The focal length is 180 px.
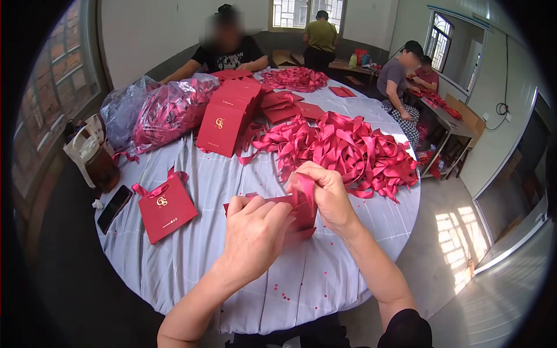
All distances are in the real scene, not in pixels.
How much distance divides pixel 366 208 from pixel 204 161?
0.459 m

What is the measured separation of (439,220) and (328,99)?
1.650m

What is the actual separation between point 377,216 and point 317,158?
0.207m

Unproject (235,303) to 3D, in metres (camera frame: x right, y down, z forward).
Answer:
(-0.092, 0.229, 0.254)

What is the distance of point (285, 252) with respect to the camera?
32.9 centimetres

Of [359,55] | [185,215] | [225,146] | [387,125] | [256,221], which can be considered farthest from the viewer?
[359,55]

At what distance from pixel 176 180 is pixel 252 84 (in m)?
0.397

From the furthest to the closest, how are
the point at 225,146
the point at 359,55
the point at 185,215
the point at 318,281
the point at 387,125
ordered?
1. the point at 359,55
2. the point at 387,125
3. the point at 225,146
4. the point at 185,215
5. the point at 318,281

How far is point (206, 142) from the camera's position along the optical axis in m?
0.502

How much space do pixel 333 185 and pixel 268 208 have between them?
0.093 m

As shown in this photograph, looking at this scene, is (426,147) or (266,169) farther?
(426,147)

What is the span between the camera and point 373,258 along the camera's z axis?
237 mm

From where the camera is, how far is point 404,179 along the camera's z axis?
1.360ft

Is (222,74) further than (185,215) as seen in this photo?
Yes

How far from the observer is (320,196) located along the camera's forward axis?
227mm

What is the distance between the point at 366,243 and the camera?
0.237 meters

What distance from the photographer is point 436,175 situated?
4.612ft

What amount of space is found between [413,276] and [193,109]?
66.20 inches

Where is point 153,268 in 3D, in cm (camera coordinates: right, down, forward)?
(-27.9, 19.3, 26.0)

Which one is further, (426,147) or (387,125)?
(426,147)

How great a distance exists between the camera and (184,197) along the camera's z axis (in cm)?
37.3

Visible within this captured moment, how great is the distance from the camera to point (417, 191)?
44.5 centimetres

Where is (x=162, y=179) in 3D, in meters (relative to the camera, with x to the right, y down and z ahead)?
(-0.353, 0.009, 0.423)
